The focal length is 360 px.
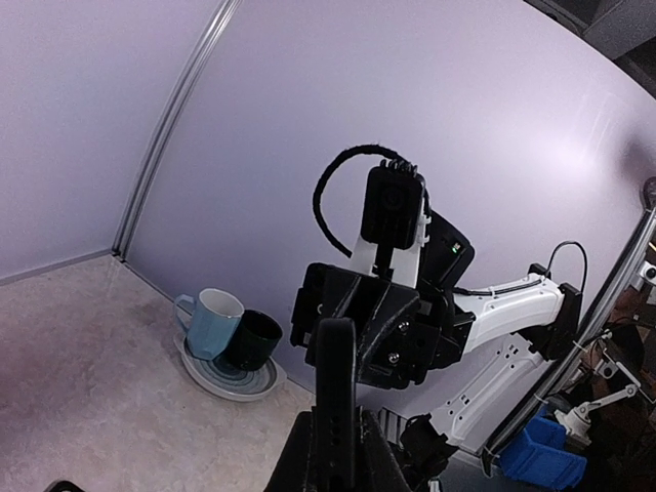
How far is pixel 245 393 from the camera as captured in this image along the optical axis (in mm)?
574

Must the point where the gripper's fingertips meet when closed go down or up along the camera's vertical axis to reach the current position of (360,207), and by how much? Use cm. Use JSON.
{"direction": "up", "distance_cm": 12.5}

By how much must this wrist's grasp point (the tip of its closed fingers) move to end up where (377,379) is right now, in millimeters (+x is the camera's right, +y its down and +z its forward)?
(30, 34, 124)

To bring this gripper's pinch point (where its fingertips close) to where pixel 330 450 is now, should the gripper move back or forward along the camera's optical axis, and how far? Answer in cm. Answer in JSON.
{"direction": "back", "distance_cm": 2.5}

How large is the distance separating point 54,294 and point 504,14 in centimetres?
101.0

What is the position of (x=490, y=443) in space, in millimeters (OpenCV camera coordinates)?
(380, 463, 707)

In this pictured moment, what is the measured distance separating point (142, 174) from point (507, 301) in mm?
770

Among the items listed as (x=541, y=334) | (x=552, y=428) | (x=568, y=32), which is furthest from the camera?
(x=552, y=428)

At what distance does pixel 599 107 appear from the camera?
55.1cm

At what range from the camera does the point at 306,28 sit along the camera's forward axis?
0.650 meters

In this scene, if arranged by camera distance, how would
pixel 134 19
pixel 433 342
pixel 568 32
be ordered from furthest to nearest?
pixel 568 32 → pixel 134 19 → pixel 433 342

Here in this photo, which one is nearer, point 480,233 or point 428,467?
point 428,467

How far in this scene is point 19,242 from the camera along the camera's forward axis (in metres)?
0.486

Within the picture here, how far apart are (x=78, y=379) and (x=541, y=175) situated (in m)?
0.858

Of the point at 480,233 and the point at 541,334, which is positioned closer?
the point at 541,334

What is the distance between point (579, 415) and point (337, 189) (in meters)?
1.204

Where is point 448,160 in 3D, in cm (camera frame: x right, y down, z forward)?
(22.3, -16.1, 64.0)

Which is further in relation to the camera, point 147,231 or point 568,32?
point 147,231

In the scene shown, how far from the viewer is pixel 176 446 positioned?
41.5 cm

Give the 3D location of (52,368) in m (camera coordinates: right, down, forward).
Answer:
(-0.397, 0.175, 0.393)

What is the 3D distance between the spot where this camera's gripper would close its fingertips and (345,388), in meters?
0.027

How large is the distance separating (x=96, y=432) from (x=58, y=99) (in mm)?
497

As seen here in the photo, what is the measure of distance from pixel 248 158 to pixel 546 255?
0.634 m

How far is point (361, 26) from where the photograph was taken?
0.629m

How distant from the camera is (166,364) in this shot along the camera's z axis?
0.550m

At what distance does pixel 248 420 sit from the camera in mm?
537

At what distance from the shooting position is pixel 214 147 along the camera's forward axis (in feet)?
2.397
